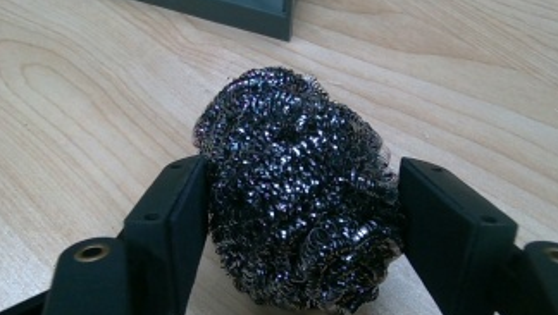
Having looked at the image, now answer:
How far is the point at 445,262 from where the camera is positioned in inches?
3.01

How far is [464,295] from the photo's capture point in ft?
0.238

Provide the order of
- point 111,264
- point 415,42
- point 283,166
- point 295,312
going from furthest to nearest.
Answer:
point 415,42
point 295,312
point 283,166
point 111,264

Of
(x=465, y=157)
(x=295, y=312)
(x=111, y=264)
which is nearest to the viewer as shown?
(x=111, y=264)

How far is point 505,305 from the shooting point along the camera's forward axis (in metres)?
0.068

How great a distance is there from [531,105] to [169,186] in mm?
148

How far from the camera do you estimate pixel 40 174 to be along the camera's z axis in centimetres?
13.6

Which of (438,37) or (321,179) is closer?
(321,179)

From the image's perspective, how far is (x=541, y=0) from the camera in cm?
18.3

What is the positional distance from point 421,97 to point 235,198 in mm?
105

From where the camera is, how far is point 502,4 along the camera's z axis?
0.181 m

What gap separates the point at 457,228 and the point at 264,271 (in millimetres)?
40

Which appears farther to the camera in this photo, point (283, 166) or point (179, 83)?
point (179, 83)

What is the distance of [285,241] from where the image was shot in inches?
3.02

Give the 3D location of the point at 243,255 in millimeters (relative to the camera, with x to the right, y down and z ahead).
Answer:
(-8, 22, 81)

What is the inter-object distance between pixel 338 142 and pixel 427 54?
0.105 meters

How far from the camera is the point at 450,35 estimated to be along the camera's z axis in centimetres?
17.1

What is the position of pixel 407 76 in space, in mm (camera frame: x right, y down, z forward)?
(54, -34, 160)

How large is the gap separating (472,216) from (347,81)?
0.321ft

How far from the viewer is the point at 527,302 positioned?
61mm

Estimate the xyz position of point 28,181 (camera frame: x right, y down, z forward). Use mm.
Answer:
(-92, 9, 134)

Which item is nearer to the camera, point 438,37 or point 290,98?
point 290,98

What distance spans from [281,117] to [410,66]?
0.317 feet
